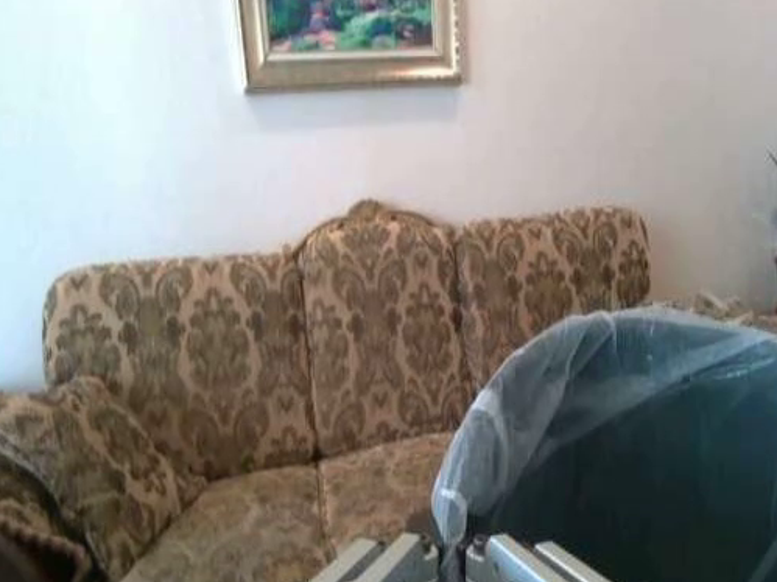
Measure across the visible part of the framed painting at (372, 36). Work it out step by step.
Actual span ≈ 78.4 cm
Endpoints: (242, 36), (458, 36)
Span in pixels = 458 - 242 = 216 px
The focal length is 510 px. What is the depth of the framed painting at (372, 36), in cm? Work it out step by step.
Depth = focal length × actual span / span in pixels = 510 × 78.4 / 216 = 185.1 cm
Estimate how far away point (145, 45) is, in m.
1.691
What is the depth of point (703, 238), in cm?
229.9
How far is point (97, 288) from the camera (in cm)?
148.2
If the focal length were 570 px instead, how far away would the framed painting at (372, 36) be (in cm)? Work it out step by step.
Depth = focal length × actual span / span in pixels = 570 × 78.4 / 216 = 206.9 cm
